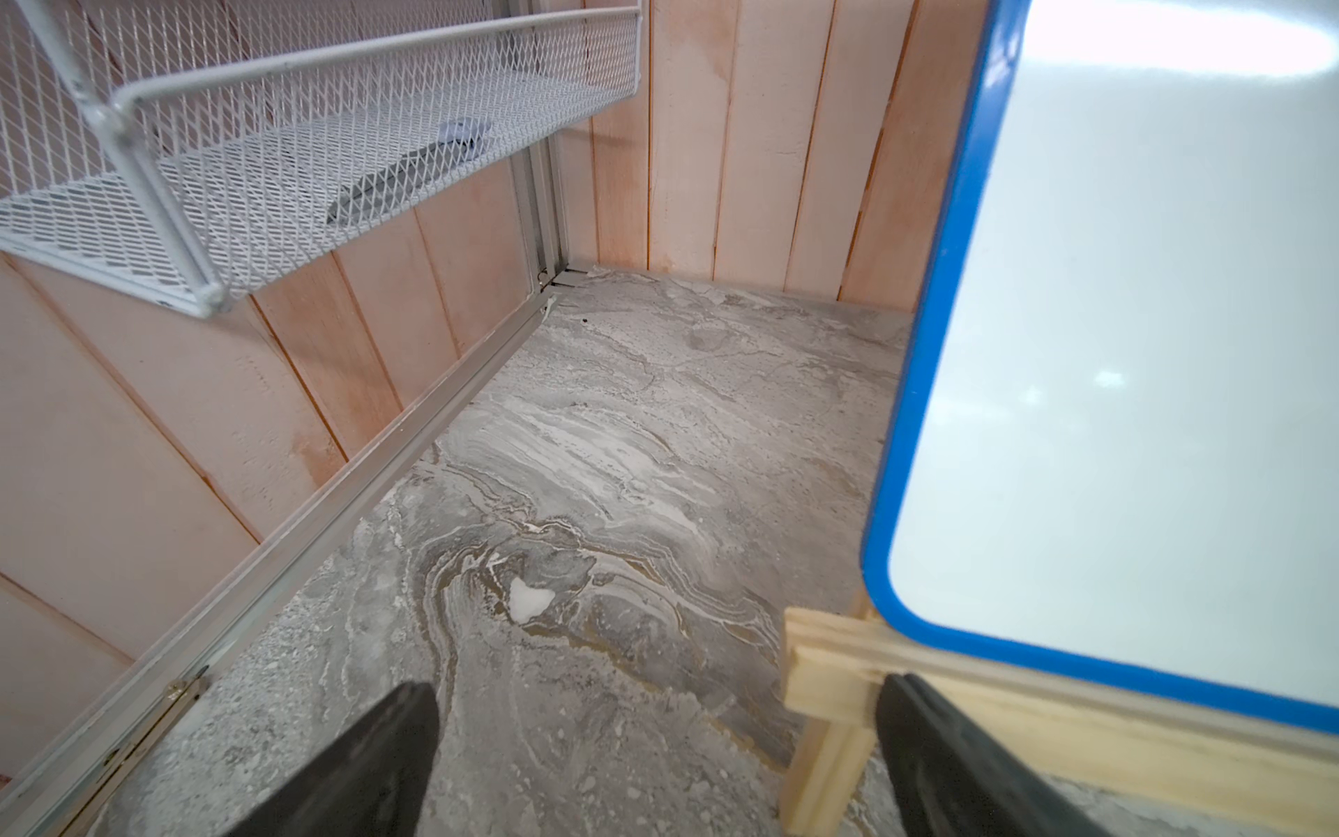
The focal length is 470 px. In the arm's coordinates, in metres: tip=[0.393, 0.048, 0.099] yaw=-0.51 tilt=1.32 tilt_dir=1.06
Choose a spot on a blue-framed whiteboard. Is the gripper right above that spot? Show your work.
Blue-framed whiteboard: pixel (1123, 363)
Where the gripper would land: (657, 807)
Offset right in the image ≈ 0.085 m
Offset up in the image ≈ 0.034 m
Image right, in the arm's axes = (cos(yaw), sin(yaw)) = (cos(-0.51), sin(-0.51)) = (0.873, -0.488)
Image up, in the arm's axes = (-sin(yaw), cos(yaw)) = (0.488, 0.873)
Move = offset right × image right + offset up × image up = 0.085 × (0.873, -0.488) + 0.034 × (0.488, 0.873) = (0.091, -0.012) m
Goal = tip + move = (0.393, 0.048) + (0.091, -0.012) = (0.484, 0.036) m
Length of the move = √(0.091² + (-0.012)²) = 0.092 m
Lined up (within 0.02 m)? 0.092 ≥ 0.02, so no
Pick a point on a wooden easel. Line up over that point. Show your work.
Wooden easel: pixel (826, 697)
Where the gripper would land: (657, 807)
Offset right in the image ≈ 0.037 m
Offset up in the image ≈ 0.002 m
Image right, in the arm's axes = (cos(yaw), sin(yaw)) = (cos(-0.51), sin(-0.51)) = (0.873, -0.488)
Image up, in the arm's axes = (-sin(yaw), cos(yaw)) = (0.488, 0.873)
Move = offset right × image right + offset up × image up = 0.037 × (0.873, -0.488) + 0.002 × (0.488, 0.873) = (0.033, -0.016) m
Goal = tip + move = (0.393, 0.048) + (0.033, -0.016) = (0.426, 0.032) m
Length of the move = √(0.033² + (-0.016)²) = 0.037 m
Already lined up (within 0.02 m)? 0.037 ≥ 0.02, so no
